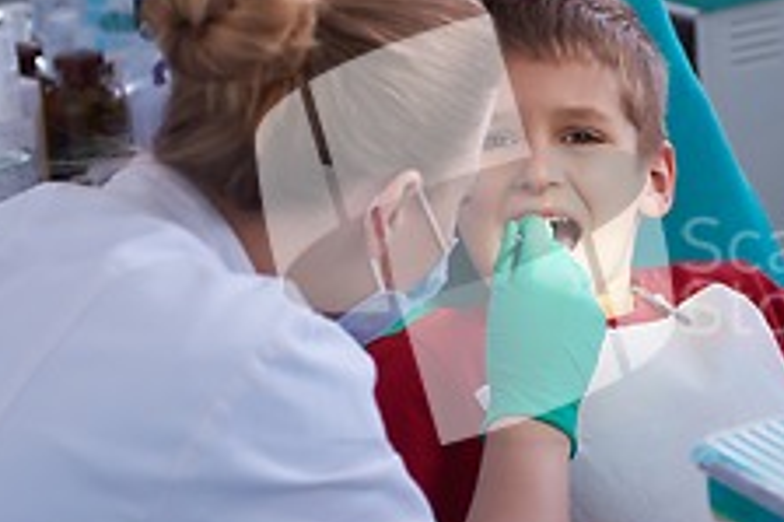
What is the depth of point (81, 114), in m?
2.05
